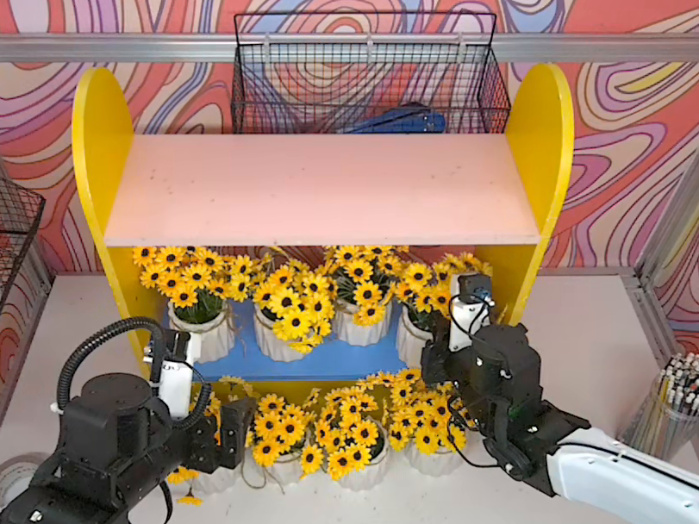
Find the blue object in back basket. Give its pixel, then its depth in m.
(413, 119), 0.903 m
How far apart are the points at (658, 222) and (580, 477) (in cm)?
80.1
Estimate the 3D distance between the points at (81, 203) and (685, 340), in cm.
106.3
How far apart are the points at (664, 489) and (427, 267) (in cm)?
38.9
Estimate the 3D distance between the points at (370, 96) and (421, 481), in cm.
60.3
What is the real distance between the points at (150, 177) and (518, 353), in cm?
47.4
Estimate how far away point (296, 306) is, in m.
0.807
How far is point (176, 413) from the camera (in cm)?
61.7
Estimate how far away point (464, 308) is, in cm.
71.9
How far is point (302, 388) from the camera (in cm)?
90.3
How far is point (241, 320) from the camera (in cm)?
90.4
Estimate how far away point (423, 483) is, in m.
0.952
